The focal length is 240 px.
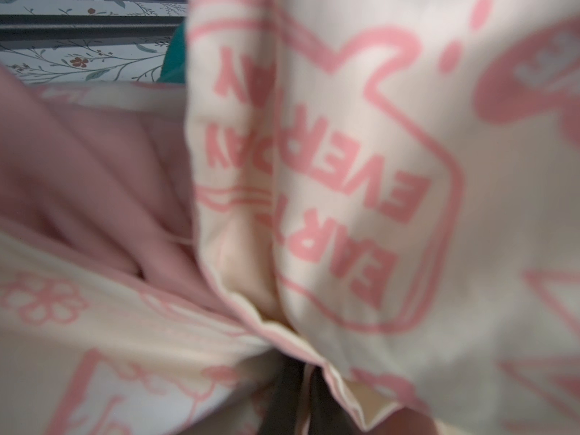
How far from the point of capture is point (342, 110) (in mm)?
44

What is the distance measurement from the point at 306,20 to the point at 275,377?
0.087m

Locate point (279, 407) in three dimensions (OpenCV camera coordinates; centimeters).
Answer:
(-0.3, 4.7, 6.5)

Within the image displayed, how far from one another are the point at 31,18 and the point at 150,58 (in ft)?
0.330

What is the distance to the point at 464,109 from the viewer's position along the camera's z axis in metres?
0.043

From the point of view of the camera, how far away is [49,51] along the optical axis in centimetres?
27.6

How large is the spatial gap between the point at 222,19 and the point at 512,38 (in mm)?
50

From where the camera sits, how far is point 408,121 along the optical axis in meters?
0.044

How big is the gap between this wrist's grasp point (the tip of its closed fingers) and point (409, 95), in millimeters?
90

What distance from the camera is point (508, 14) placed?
0.038 meters

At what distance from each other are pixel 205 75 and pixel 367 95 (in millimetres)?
31

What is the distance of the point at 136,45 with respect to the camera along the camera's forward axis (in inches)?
12.55

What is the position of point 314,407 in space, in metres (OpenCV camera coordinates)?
(0.007, 0.048, 0.066)

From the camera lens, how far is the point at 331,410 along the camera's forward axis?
63 millimetres

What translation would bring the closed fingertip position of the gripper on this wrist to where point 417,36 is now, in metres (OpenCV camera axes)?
(0.016, -0.079, -0.055)

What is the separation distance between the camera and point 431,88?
0.139 feet

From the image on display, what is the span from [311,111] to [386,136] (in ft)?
0.049

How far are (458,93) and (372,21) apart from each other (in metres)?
0.019

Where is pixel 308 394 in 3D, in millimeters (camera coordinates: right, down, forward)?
(6, 51, 75)

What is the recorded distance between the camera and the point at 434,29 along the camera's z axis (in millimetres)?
39
